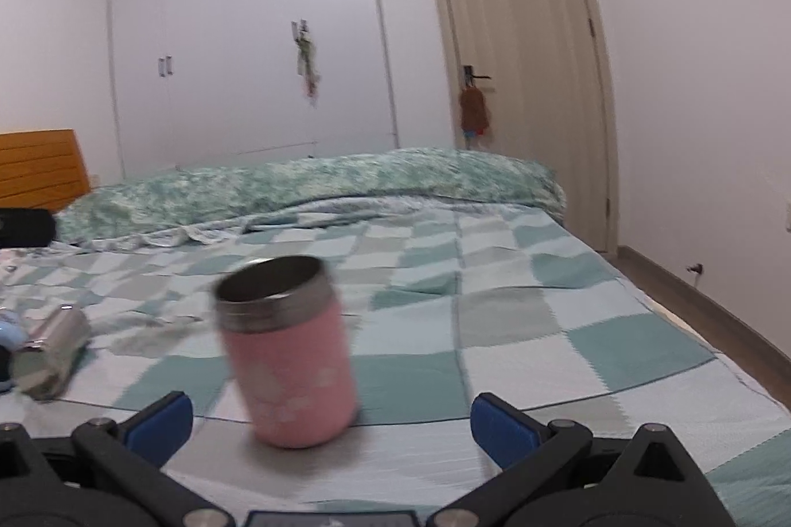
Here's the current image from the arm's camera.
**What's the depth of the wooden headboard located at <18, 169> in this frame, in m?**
Approximately 1.508 metres.

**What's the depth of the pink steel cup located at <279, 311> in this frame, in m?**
Approximately 0.227 metres.

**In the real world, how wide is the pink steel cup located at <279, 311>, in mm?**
About 71 millimetres, judging by the image.

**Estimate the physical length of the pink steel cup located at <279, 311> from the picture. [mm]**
around 122 millimetres

